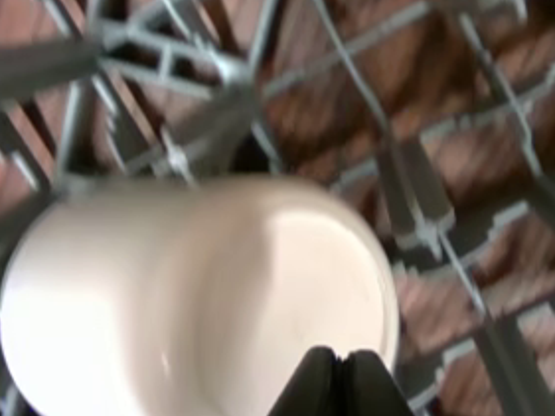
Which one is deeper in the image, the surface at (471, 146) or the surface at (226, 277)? surface at (471, 146)
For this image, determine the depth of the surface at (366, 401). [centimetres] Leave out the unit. 7.6
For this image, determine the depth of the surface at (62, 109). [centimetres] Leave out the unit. 22.7
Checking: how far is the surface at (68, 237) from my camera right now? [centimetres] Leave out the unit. 16.0
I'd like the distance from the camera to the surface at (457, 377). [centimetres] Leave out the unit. 24.3
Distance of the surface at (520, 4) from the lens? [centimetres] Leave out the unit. 11.5
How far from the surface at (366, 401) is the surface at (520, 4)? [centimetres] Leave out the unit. 8.1
